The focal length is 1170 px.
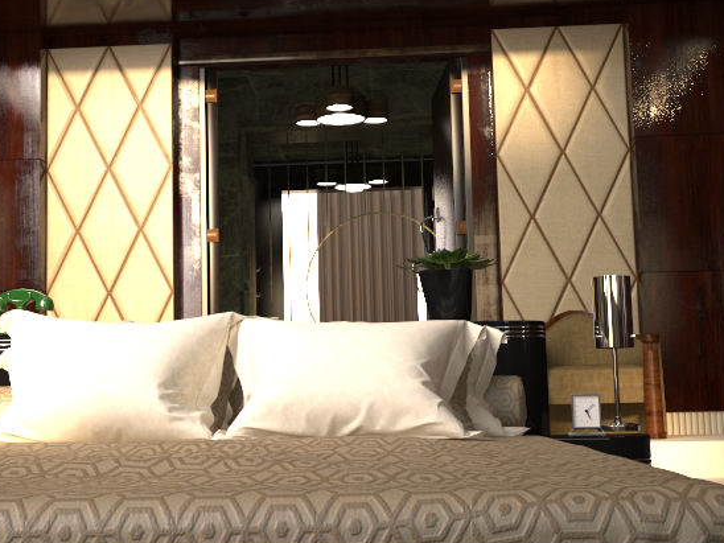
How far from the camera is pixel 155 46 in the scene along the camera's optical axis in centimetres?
547

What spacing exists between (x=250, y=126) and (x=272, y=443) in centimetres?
525

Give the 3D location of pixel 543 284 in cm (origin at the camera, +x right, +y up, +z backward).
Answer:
(81, -6, -532)

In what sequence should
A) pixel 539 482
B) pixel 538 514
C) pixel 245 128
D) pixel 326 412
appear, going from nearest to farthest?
pixel 538 514, pixel 539 482, pixel 326 412, pixel 245 128

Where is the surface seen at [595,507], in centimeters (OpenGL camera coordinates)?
(23, -23, -116)

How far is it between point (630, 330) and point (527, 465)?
1527 millimetres

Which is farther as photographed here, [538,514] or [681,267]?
[681,267]

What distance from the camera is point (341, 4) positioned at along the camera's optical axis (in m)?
5.20

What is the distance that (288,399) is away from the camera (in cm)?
231

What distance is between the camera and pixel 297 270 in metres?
7.28

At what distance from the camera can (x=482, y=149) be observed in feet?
18.1

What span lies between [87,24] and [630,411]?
2.98 metres

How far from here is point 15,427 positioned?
2.35 metres

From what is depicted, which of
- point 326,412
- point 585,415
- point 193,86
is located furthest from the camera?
point 193,86

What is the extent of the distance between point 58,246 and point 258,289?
2.05 m

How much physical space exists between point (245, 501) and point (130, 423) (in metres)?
1.20

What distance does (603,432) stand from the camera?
282 cm

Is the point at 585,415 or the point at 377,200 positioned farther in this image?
the point at 377,200

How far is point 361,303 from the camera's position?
7.25 meters

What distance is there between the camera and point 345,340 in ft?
7.84

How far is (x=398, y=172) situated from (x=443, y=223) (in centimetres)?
143

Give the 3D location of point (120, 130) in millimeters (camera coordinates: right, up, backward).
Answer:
(-1131, 663, -5434)

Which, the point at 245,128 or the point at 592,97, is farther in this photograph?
the point at 245,128
